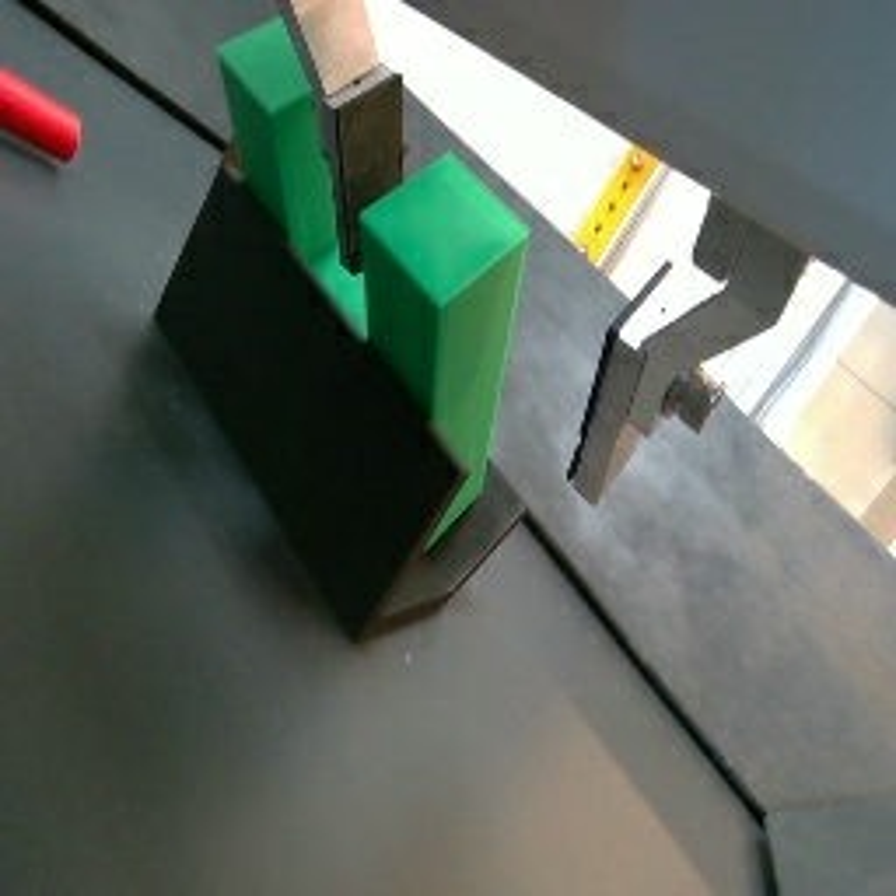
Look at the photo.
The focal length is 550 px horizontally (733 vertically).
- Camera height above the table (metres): 0.081
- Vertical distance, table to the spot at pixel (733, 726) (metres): 0.018
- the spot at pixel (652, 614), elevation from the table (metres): 0.022
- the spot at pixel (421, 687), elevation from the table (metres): 0.000
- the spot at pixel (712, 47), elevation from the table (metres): 0.111
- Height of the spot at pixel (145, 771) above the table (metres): 0.000
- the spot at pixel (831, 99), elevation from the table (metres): 0.114
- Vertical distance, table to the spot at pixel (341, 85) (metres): 0.086
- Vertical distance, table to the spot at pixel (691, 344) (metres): 0.096
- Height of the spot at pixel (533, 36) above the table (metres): 0.103
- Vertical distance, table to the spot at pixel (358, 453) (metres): 0.030
